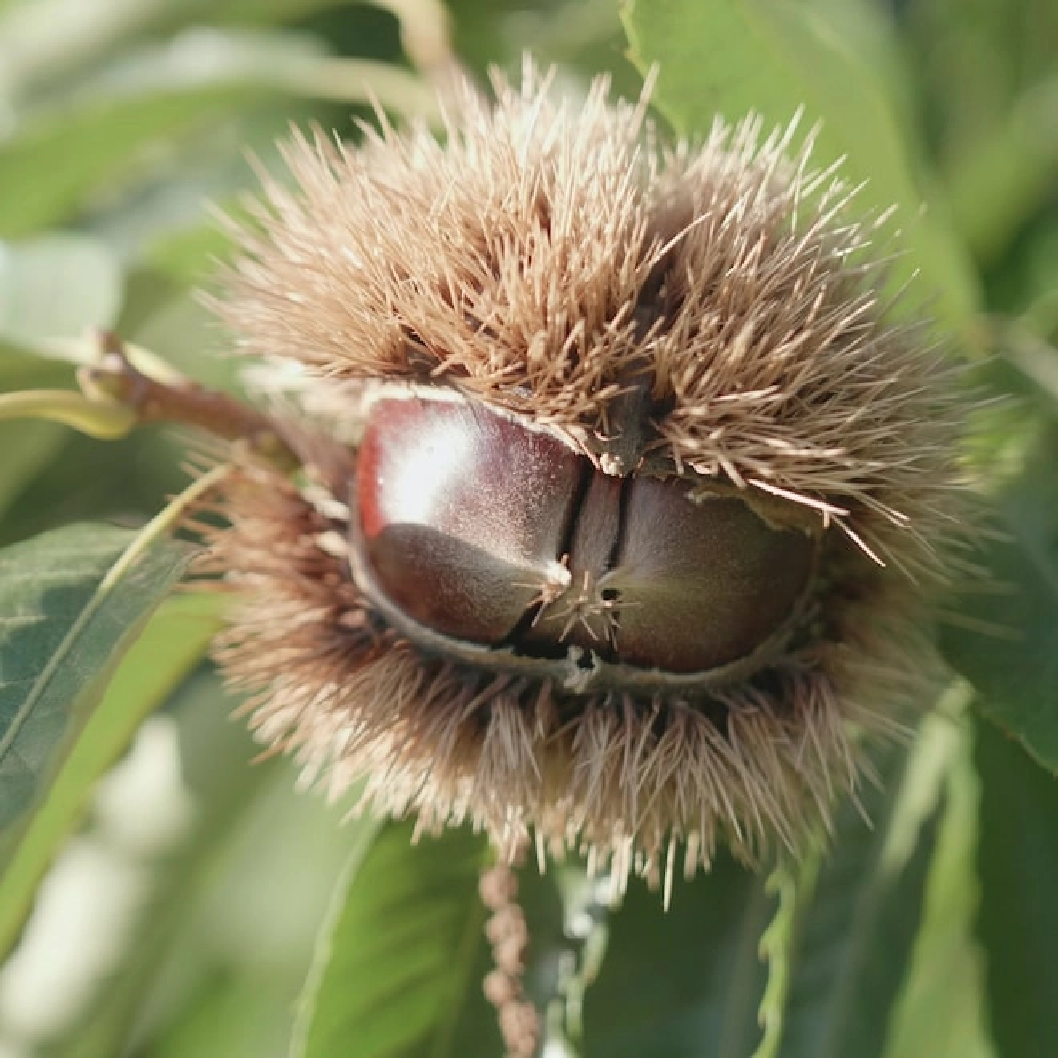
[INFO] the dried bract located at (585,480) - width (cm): 8
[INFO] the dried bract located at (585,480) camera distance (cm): 21
